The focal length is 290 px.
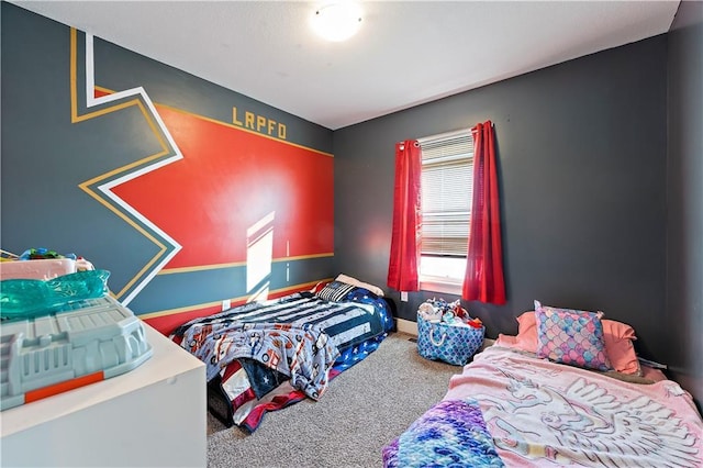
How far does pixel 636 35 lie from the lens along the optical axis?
205 cm

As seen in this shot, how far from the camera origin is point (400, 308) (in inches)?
136

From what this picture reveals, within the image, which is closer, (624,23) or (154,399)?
(154,399)

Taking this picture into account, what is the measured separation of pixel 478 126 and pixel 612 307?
1.83 meters

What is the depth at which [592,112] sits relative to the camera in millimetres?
2262

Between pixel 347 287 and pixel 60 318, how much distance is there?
9.40 ft

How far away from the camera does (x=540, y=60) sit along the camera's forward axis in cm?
238

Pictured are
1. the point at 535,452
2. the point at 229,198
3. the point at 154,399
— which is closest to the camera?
the point at 154,399

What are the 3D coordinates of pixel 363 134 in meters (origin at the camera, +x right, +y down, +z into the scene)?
(0.15, -1.28, 3.74)

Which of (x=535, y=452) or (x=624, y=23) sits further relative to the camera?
(x=624, y=23)

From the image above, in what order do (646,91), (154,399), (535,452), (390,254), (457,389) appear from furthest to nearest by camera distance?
(390,254) > (646,91) > (457,389) > (535,452) > (154,399)

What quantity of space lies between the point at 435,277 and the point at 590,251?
1.36m

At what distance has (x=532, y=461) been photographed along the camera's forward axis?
1.06 m

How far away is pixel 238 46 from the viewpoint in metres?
2.19

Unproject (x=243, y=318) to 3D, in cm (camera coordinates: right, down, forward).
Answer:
(-97, 76, 261)

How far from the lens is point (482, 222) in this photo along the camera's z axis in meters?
2.71

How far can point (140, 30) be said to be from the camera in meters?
2.03

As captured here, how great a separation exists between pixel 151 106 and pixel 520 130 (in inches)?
124

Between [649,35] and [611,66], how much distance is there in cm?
24

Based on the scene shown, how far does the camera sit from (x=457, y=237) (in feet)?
9.73

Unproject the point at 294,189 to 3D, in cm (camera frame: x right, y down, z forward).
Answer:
(-69, -55, 355)

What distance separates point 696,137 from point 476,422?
1.82 m
